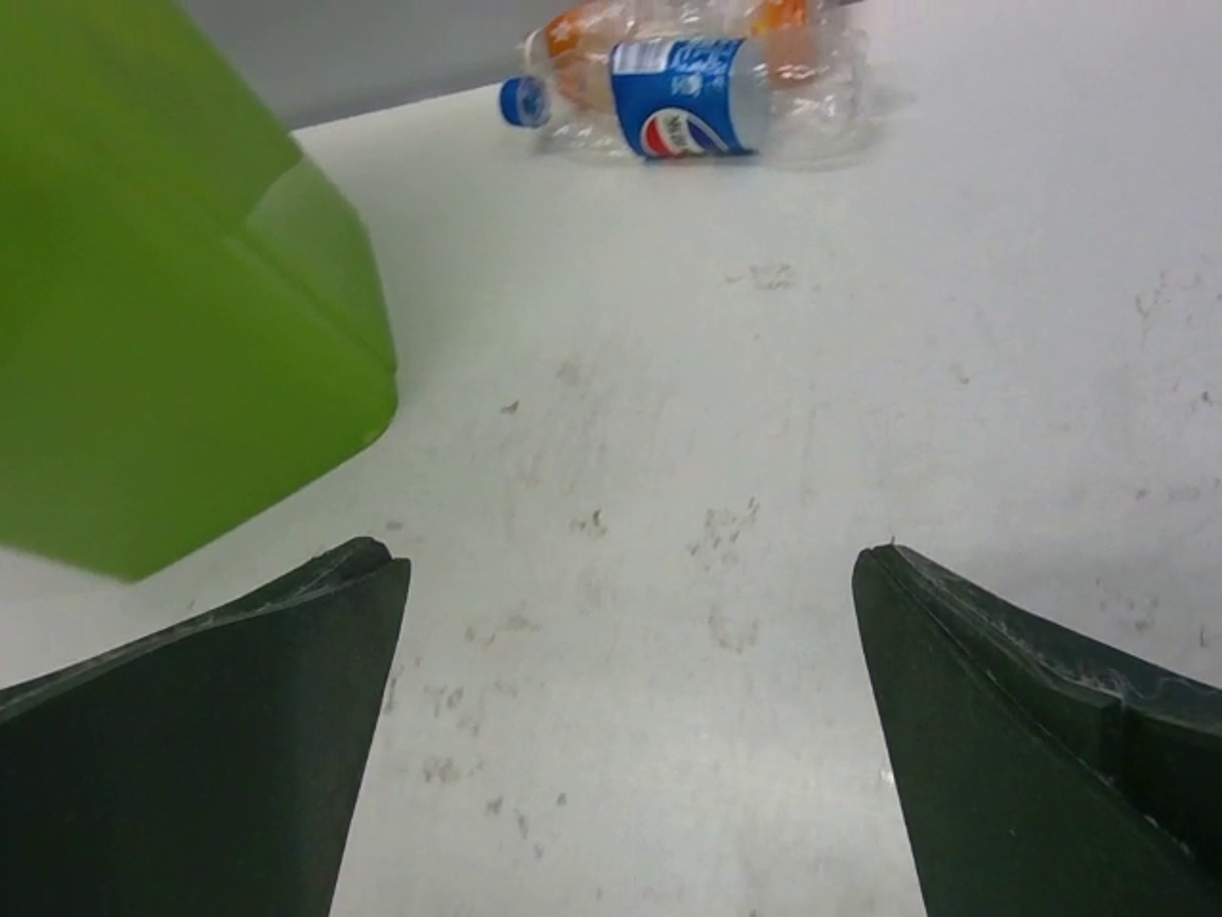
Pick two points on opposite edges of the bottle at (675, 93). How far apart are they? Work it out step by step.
True span ≈ 22.3 cm
Opposite edges: (501, 93), (860, 93)
Span in pixels = 860 - 501 = 359 px
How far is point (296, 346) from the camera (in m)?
0.434
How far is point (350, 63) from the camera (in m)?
0.637
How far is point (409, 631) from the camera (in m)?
0.426
